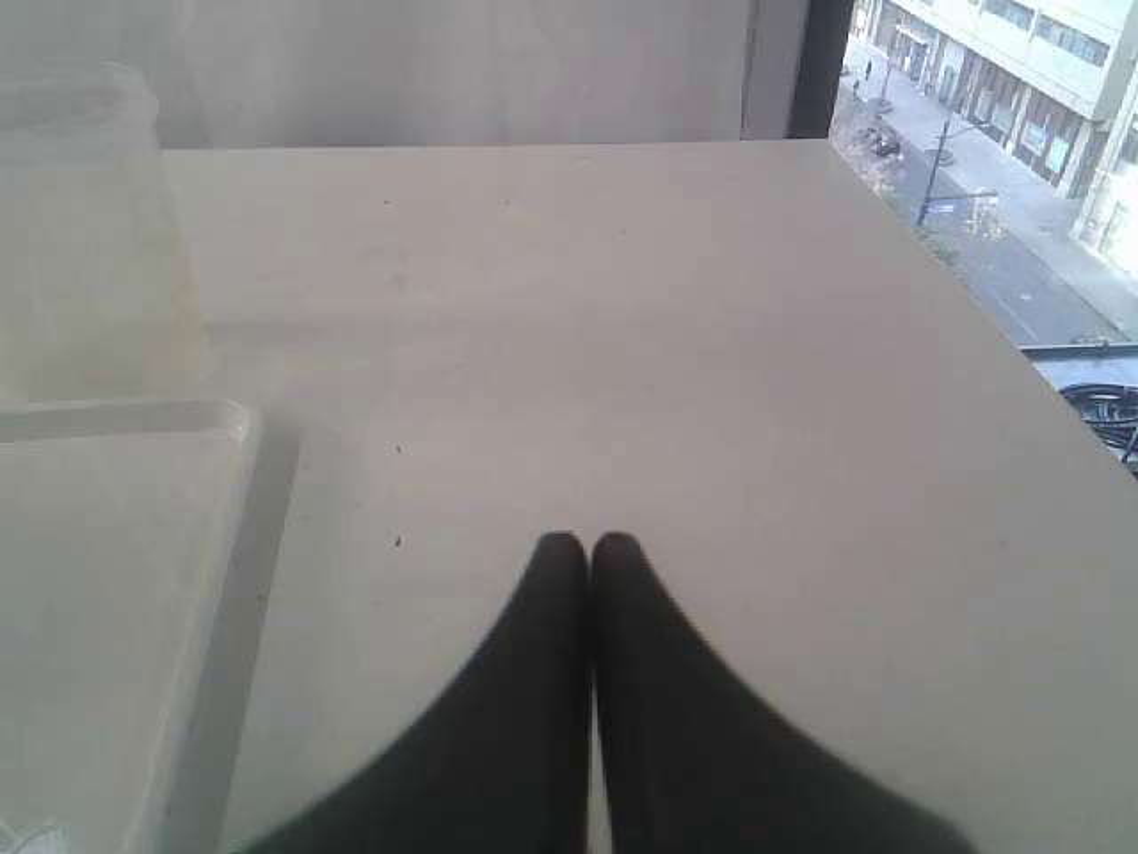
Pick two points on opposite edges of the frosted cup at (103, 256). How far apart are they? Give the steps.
Actual size ~ 15.4 cm
Opposite edges: (103, 68), (103, 397)
Apparent size = 397 - 68 = 329 px
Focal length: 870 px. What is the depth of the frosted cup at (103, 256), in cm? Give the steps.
Distance = focal length * actual size / apparent size = 870 * 15.4 / 329 = 40.7 cm
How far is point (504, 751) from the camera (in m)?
0.07
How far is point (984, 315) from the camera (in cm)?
53.0
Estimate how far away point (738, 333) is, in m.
0.51
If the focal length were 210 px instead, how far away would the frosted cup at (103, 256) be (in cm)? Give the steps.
Distance = focal length * actual size / apparent size = 210 * 15.4 / 329 = 9.8 cm
